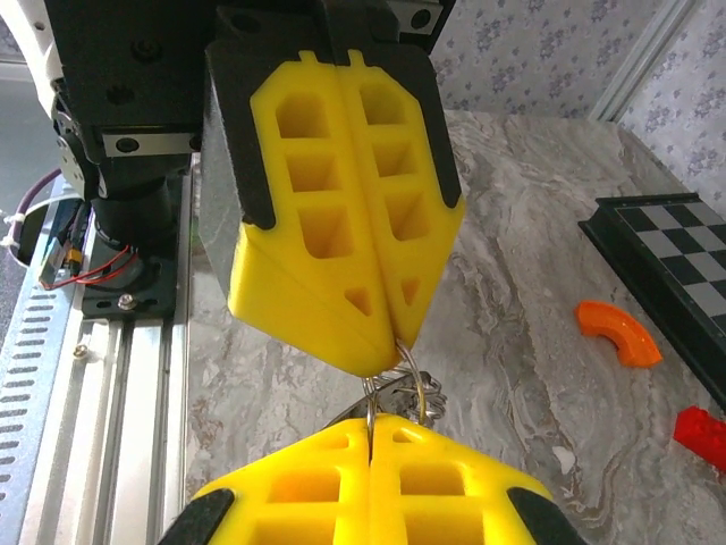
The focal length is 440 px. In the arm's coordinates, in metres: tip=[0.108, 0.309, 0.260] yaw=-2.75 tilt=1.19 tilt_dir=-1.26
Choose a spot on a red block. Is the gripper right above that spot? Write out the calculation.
Red block: at (699, 432)
Going straight down, the gripper lands: below the image
Error right in the image: about 0.339 m
Error up in the image: about 0.115 m
Image right, in the arm's axes = (cos(yaw), sin(yaw)) = (cos(-2.75), sin(-2.75)) = (-0.924, -0.382)
Image up, in the arm's axes = (-sin(yaw), cos(yaw)) = (0.382, -0.924)
Move = error right * image right + error up * image up = 0.339 * (-0.924, -0.382) + 0.115 * (0.382, -0.924) = (-0.269, -0.236) m
Target = tip + move = (0.108, 0.309) + (-0.269, -0.236) = (-0.161, 0.073) m
Distance to move = sqrt((-0.269)^2 + (-0.236)^2) = 0.358 m
Lined up (within 0.02 m)? 0.358 >= 0.02, so no
